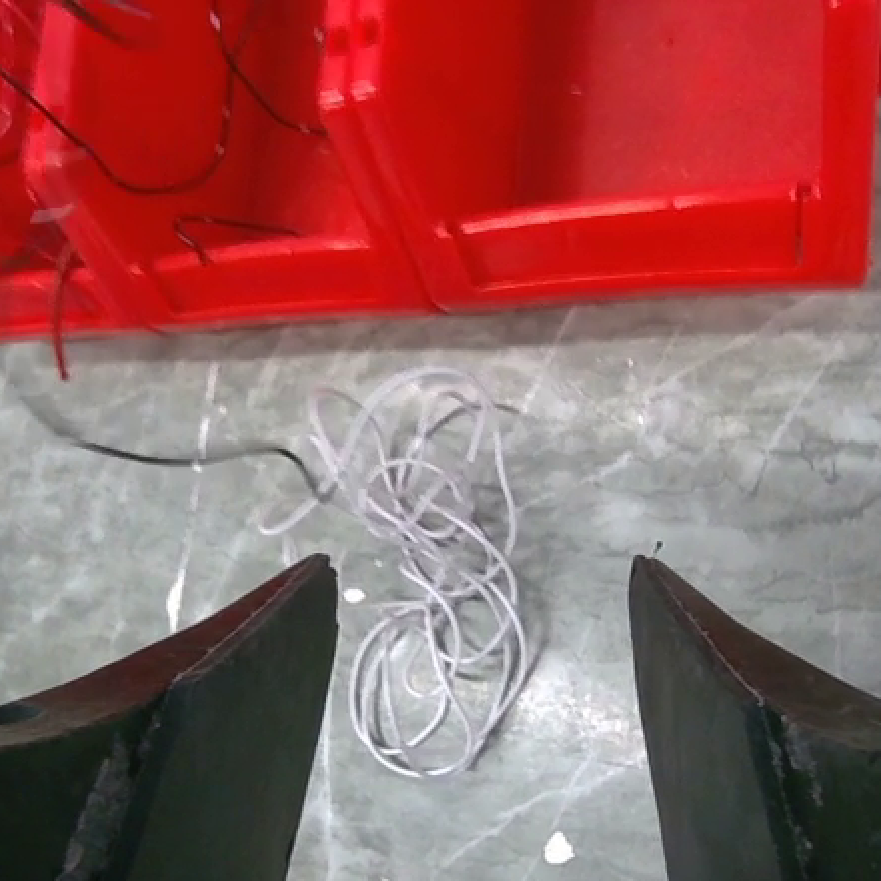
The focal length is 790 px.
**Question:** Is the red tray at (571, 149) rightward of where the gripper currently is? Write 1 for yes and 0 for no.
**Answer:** 1

